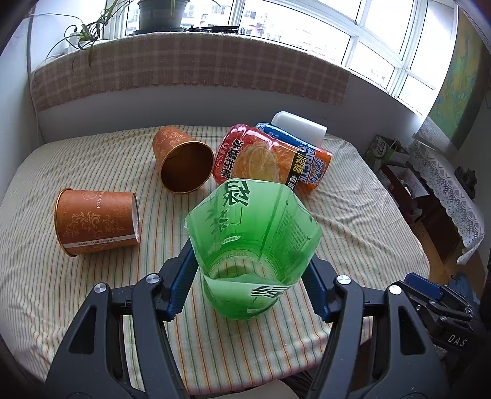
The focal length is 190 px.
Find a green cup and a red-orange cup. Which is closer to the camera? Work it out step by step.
Green cup: pixel (251, 245), depth ≈ 13.7 cm
Red-orange cup: pixel (254, 156), depth ≈ 20.3 cm
Comparison: 13.7 < 20.3
Closer: green cup
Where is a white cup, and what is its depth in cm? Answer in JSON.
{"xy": [299, 124], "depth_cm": 30.1}
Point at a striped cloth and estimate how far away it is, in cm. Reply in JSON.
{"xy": [353, 221], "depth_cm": 26.2}
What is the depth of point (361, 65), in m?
1.092
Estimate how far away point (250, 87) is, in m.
0.423
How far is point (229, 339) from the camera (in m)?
0.135
